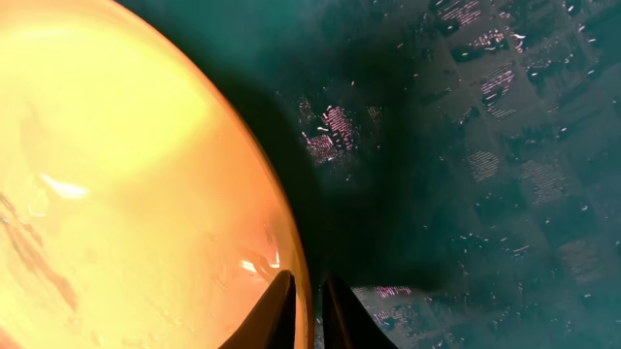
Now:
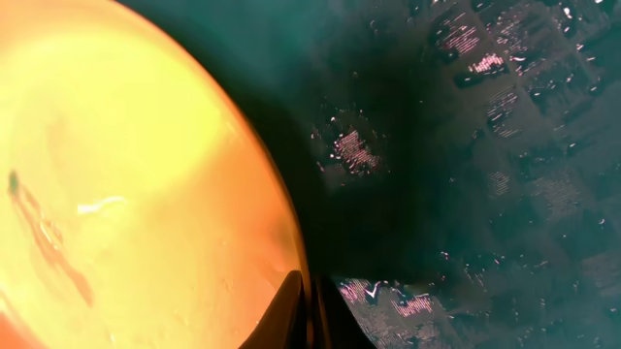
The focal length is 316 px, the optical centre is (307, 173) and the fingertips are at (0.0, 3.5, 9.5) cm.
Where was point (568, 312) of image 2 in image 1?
[543, 297]
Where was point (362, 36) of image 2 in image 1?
[361, 0]
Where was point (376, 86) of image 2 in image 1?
[371, 56]
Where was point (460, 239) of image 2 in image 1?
[445, 221]
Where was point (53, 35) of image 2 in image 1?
out of view
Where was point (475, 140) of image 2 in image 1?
[469, 118]
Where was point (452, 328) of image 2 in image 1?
[430, 309]
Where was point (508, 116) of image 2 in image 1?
[504, 95]
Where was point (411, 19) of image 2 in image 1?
out of view
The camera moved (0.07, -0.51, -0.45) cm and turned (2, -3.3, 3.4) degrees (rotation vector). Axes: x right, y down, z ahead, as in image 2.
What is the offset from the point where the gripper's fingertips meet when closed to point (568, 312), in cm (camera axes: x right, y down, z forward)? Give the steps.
Match in image 1: (543, 297)
Lens distortion: small
With the camera's turn undone = (543, 297) rotated by (-2, 3.3, -3.4) degrees = (584, 300)
Shift in x = 584 - 568 = 16 px
Pixels from centre = 584 - 307 = 277 px
Depth = (focal length * move right - pixels from centre * move ahead) / shift = (316 * 0.07 - 277 * (-0.45)) / 16 = (22.12 - (-124.65)) / 16 = 146.77 / 16 = 9.2 cm
Right of the camera = (x - centre x) * depth / focal length = (568 - 307) * 9.2 / 316 = 7.6 cm
Down from the camera = (y - centre y) * depth / focal length = (312 - 173) * 9.2 / 316 = 4.0 cm
Offset = (right, down, depth) - fingertips = (7.6, 4.0, 9.2) - (0.0, 3.5, 9.5) = (7.6, 0.5, -0.3) cm
Between the fingers? no
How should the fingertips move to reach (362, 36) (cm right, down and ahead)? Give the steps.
Match in image 1: (361, 0)
Lens distortion: small
With the camera's turn undone = (361, 0) rotated by (-2, 3.3, -3.4) degrees = (369, 9)
Shift in y = 9 - 36 = -27 px
Pixels from centre = 9 - 173 = -164 px
Depth = (focal length * move down - pixels from centre * move ahead) / shift = (316 * (-0.51) - (-164) * (-0.45)) / (-27) = (-161.16 - 73.8) / (-27) = -234.96 / (-27) = 8.7 cm
Right of the camera = (x - centre x) * depth / focal length = (362 - 307) * 8.7 / 316 = 1.5 cm
Down from the camera = (y - centre y) * depth / focal length = (36 - 173) * 8.7 / 316 = -3.8 cm
Offset = (right, down, depth) - fingertips = (1.5, -3.8, 8.7) - (0.0, 3.5, 9.5) = (1.5, -7.3, -0.8) cm
Between the fingers? no
